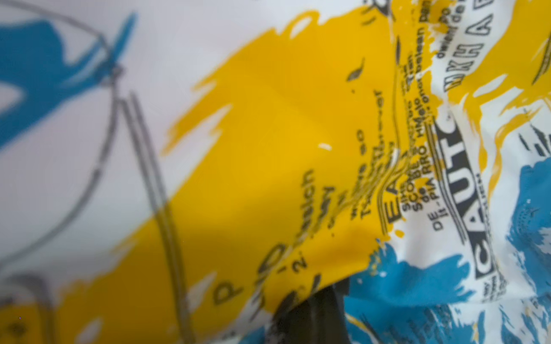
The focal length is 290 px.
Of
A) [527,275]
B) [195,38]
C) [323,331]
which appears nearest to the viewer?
[195,38]

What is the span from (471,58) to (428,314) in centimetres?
9.2

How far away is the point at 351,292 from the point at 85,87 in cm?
8.2

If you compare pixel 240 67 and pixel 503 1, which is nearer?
pixel 240 67

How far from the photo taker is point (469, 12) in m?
0.084

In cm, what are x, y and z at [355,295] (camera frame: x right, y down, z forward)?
(2.6, 3.6, 9.1)

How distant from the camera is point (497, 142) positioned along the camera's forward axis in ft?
0.370

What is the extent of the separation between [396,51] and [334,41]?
2.5 cm

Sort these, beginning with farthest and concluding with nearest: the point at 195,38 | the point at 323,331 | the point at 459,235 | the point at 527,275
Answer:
the point at 527,275 → the point at 459,235 → the point at 323,331 → the point at 195,38

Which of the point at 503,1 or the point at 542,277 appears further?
the point at 542,277

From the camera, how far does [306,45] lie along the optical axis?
0.059 m

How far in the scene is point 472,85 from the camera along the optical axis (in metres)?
0.102

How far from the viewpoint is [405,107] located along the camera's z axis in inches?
3.38

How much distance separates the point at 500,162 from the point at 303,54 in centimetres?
11.0

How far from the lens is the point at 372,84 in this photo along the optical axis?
70 mm

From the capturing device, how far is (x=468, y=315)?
11.8 cm

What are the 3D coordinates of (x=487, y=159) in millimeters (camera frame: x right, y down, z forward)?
(90, -5, 110)

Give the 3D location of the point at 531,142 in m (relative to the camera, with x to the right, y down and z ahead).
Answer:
(0.119, -0.012, 0.116)

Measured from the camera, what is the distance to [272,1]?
2.15 inches

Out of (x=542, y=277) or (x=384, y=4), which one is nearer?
(x=384, y=4)

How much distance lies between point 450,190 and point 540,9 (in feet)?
0.232

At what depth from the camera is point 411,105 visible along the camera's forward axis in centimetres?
9.2

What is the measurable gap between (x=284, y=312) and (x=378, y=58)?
0.067m
